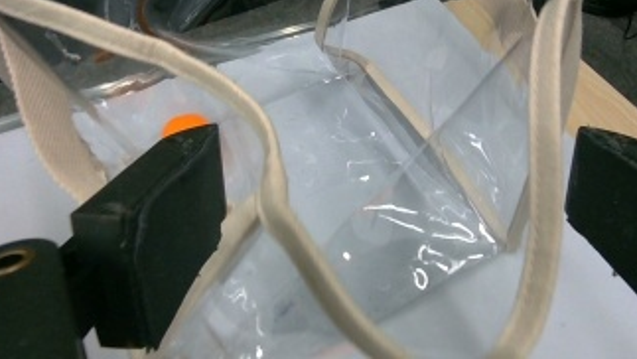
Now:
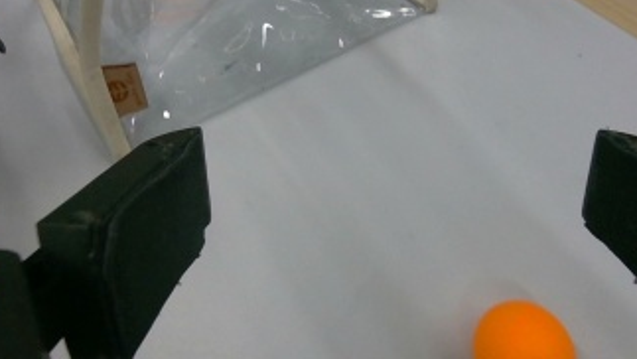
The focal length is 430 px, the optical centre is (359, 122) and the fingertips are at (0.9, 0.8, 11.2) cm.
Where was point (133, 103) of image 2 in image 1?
out of view
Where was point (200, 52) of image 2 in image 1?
[255, 283]
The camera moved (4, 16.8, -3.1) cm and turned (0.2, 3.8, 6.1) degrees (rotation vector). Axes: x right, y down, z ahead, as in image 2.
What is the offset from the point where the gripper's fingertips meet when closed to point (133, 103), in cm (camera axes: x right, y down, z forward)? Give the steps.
Match in image 1: out of view, so can't triangulate
Depth by eye ~ 24.7 cm
Right of the camera = (x - centre x) * depth / focal length = (133 - 359) * 24.7 / 430 = -13.0 cm
Down from the camera = (y - centre y) * depth / focal length = (103 - 122) * 24.7 / 430 = -1.1 cm
From the fingertips = (right, down, depth) - fingertips = (-13.0, -1.1, 24.7) - (0.9, 0.8, 11.2) = (-13.9, -1.9, 13.5) cm
Between the fingers? no
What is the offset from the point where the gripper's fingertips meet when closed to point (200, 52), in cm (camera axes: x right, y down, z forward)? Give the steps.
Match in image 1: (255, 283)
Lens distortion: small
With the camera's turn undone = (255, 283) rotated by (-0.2, -3.8, -6.1) degrees = (242, 299)
Shift in y = 299 - 52 = 247 px
Pixels from centre = 299 - 122 = 177 px
Depth = (focal length * move down - pixels from centre * move ahead) / shift = (430 * 16.8 - 177 * (-3.1)) / 247 = (7224 - (-548.7)) / 247 = 7772.7 / 247 = 31.5 cm
Right of the camera = (x - centre x) * depth / focal length = (200 - 359) * 31.5 / 430 = -11.6 cm
Down from the camera = (y - centre y) * depth / focal length = (52 - 122) * 31.5 / 430 = -5.1 cm
From the fingertips = (right, down, depth) - fingertips = (-11.6, -5.1, 31.5) - (0.9, 0.8, 11.2) = (-12.5, -5.9, 20.3) cm
Between the fingers? no
